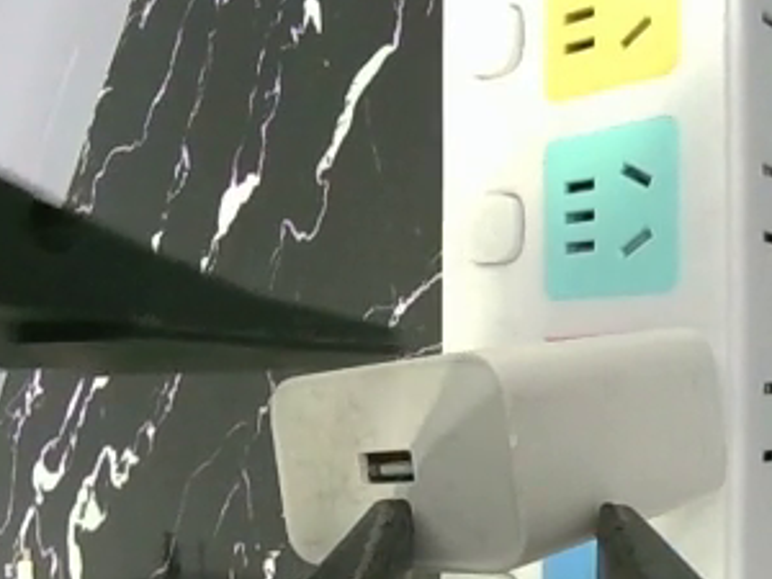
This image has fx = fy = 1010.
Q1. So how long's the plug at (510, 441)? Give it in centimeters. Digits only.
A1. 7.7

Q2. How wide does the plug at (510, 441) measure? Give it in centimeters. Digits only.
A2. 3.1

Q3. Please tell me whether the plug at (510, 441) or the white power strip at (624, 55) is farther from the camera.
A3. white power strip

Q4. How far does the white power strip at (624, 55) sit from the plug at (510, 441)? Give it in centimeters. Digits only.
A4. 9.8

